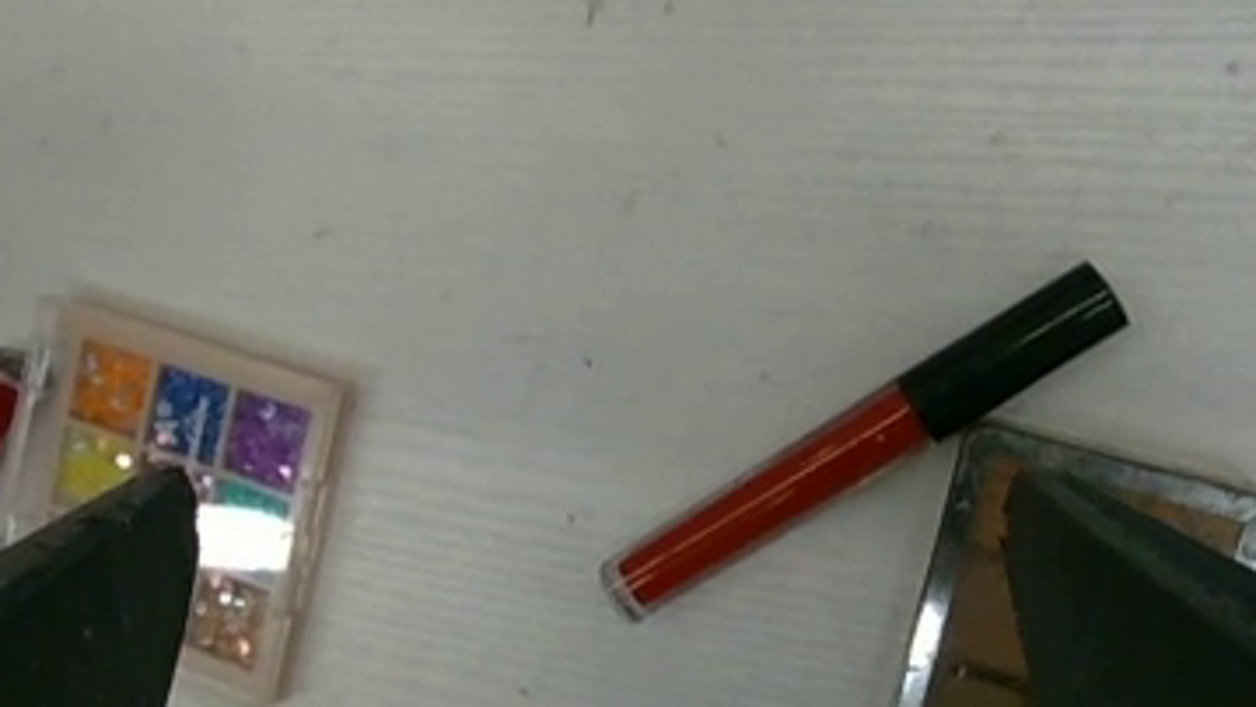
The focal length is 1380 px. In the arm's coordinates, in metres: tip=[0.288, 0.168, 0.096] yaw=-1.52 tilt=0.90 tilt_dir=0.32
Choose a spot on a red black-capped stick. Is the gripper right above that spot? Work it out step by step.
Red black-capped stick: pixel (855, 446)
Where the gripper would land: (779, 437)
Error right in the picture ≈ 0.015 m
Error up in the picture ≈ -0.001 m
Picture right, in the arm's axes = (cos(yaw), sin(yaw)) = (cos(-1.52), sin(-1.52)) = (0.051, -0.999)
Picture up, in the arm's axes = (-sin(yaw), cos(yaw)) = (0.999, 0.051)
Move = error right · picture right + error up · picture up = 0.015 · (0.051, -0.999) + (-0.001) · (0.999, 0.051) = (0.000, -0.015) m
Goal = tip + move = (0.288, 0.168) + (0.000, -0.015) = (0.288, 0.153) m
Distance to move = √(0.000² + (-0.015)²) = 0.015 m
Lined up (within 0.02 m)? 0.015 < 0.02, so yes
